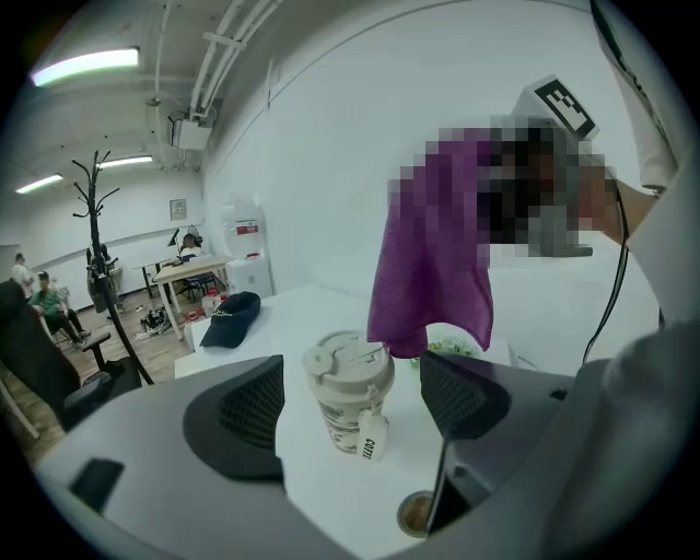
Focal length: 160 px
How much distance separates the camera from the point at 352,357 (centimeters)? 14.5
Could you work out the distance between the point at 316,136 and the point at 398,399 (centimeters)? 108.5
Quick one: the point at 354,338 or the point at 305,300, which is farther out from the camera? point at 305,300
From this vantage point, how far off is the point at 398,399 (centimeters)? 25.9
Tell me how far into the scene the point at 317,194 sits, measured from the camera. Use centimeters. 77.1
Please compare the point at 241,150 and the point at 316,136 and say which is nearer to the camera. point at 316,136
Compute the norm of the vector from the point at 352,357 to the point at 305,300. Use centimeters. 59.6
